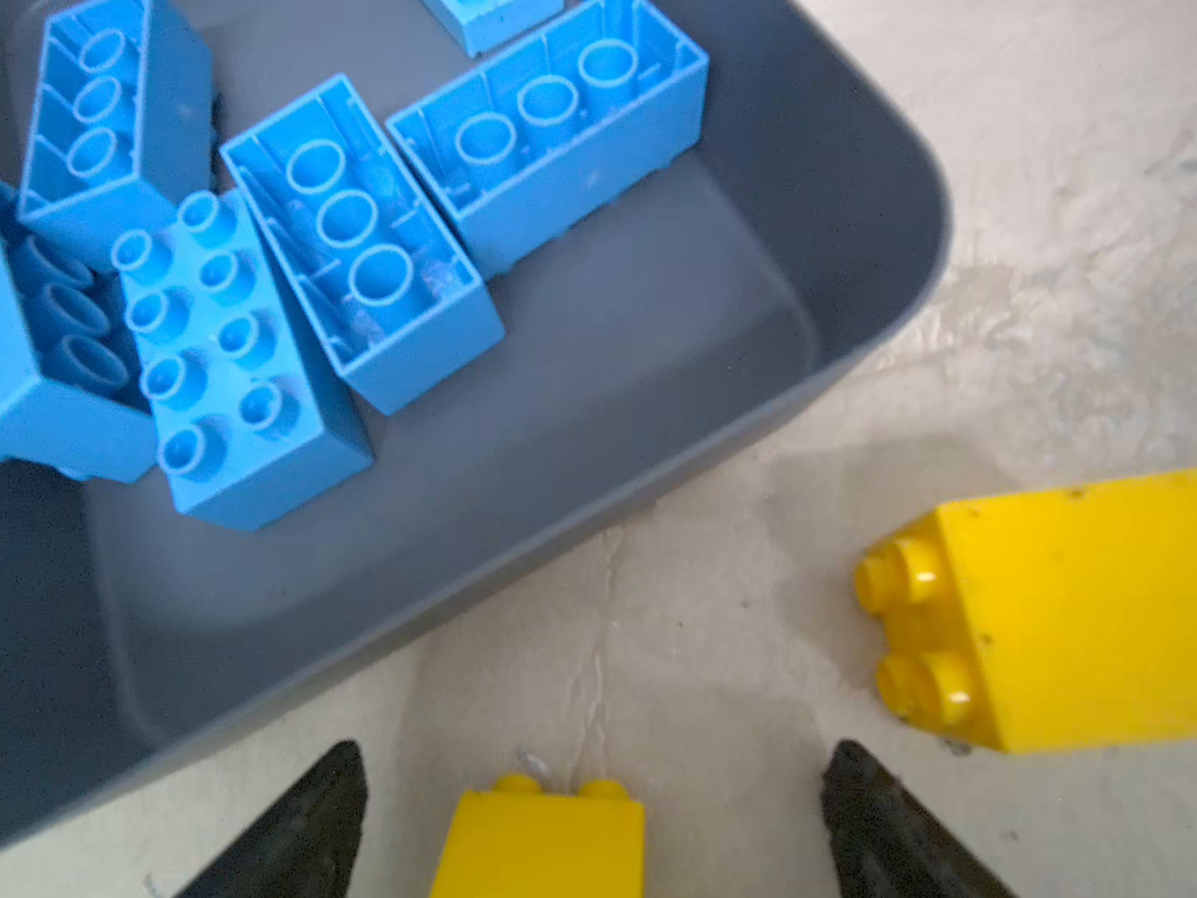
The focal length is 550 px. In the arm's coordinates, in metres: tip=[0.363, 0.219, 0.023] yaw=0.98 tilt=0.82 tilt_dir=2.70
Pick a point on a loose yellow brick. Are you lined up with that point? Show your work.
Loose yellow brick: pixel (534, 874)
Going straight down, the gripper lands at: (589, 792)
Offset right in the image ≈ -0.007 m
Offset up in the image ≈ -0.009 m
Image right, in the arm's axes = (cos(yaw), sin(yaw)) = (cos(0.98), sin(0.98)) = (0.557, 0.830)
Image up, in the arm's axes = (-sin(yaw), cos(yaw)) = (-0.830, 0.557)
Move = offset right × image right + offset up × image up = -0.007 × (0.557, 0.830) + (-0.009) × (-0.830, 0.557) = (0.004, -0.011) m
New position = tip + move = (0.363, 0.219) + (0.004, -0.011) = (0.367, 0.208) m
Distance to move = √(0.004² + (-0.011)²) = 0.012 m
Lined up (within 0.02 m)? 0.012 < 0.02, so yes
